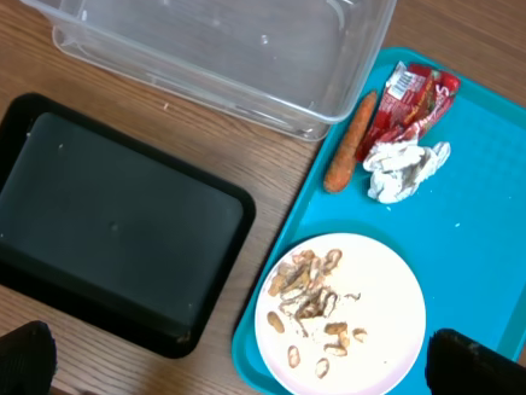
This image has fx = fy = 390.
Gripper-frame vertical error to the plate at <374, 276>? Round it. 19 cm down
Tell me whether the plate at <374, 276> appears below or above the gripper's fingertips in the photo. Above
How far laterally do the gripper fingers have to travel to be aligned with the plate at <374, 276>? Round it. 15 cm right
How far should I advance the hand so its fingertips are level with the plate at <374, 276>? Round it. Around 28 cm
